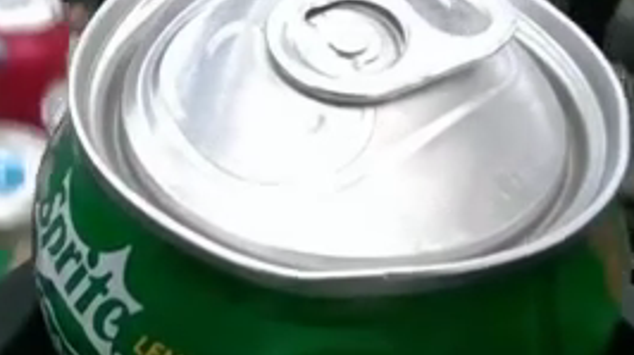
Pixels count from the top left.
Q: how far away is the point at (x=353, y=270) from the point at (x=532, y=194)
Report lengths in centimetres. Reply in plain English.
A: Measured in 3D, the distance from the point at (x=532, y=194) to the point at (x=353, y=270) is 1.9cm.
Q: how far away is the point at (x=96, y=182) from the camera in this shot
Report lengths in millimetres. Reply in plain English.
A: The point at (x=96, y=182) sits 69mm from the camera.
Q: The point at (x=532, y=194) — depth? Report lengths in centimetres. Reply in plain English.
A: Seen from the camera, the point at (x=532, y=194) lies at a depth of 7.2cm.
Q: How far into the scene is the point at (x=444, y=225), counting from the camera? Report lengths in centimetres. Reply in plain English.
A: The camera is separated from the point at (x=444, y=225) by 6.9cm.
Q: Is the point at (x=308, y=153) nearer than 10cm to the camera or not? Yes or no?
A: Yes
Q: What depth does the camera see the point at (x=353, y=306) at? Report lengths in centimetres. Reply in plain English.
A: From the viewpoint of this photo, the point at (x=353, y=306) is 6.6cm away.
